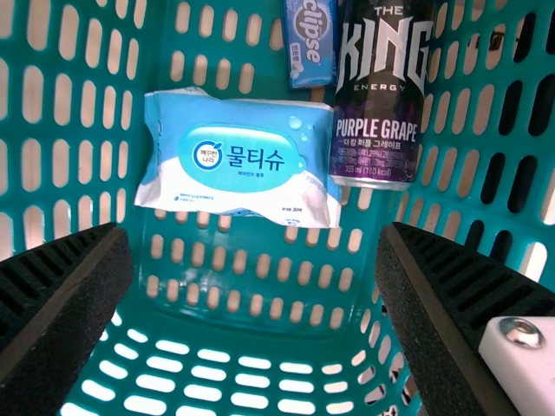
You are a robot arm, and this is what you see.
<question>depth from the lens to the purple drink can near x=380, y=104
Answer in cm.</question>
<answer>20</answer>
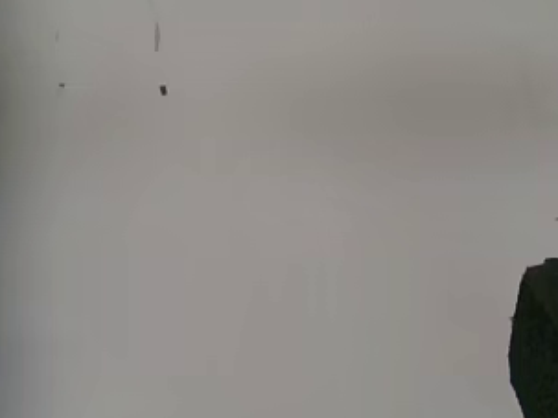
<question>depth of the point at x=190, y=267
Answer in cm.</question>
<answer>39</answer>
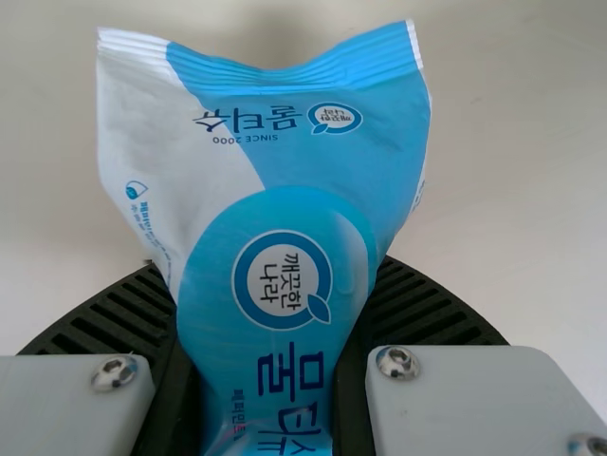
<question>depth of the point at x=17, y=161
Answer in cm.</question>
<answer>14</answer>
